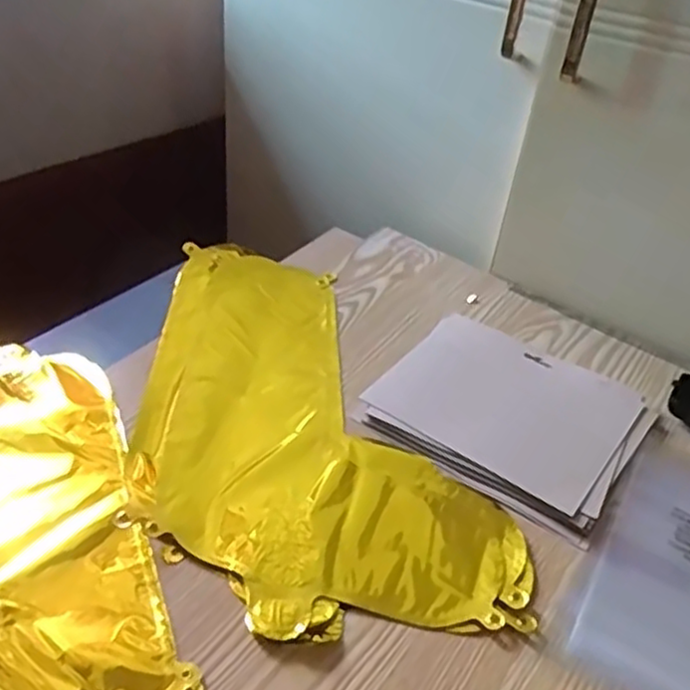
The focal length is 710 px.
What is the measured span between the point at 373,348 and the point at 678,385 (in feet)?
0.898

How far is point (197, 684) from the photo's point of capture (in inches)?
16.12

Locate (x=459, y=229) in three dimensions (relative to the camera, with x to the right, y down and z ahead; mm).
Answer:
(223, -226, 1408)

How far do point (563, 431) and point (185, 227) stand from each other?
0.739m

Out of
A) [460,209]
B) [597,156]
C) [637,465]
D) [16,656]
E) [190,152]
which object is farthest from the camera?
[460,209]

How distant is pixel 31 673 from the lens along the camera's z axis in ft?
1.321

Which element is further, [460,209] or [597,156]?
[460,209]

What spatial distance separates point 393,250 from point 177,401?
0.347 meters

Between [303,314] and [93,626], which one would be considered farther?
[303,314]

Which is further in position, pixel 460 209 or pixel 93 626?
pixel 460 209

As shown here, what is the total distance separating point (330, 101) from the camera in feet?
3.886

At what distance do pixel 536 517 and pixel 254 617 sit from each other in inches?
8.88

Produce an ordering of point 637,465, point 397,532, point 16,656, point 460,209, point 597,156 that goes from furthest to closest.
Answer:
point 460,209 > point 597,156 > point 637,465 > point 397,532 > point 16,656

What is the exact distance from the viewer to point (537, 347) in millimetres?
718

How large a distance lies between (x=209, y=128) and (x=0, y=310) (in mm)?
416

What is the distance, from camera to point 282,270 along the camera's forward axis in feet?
2.515

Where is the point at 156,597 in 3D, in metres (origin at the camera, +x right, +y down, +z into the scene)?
(-0.121, 0.162, 0.449)

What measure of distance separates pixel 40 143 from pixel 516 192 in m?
0.649

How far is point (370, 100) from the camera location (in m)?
1.218

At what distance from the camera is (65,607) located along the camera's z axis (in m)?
0.435

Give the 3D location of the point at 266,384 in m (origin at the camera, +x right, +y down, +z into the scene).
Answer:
(-0.070, 0.035, 0.627)

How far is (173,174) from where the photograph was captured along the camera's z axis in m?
1.095

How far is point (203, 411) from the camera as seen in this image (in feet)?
1.929
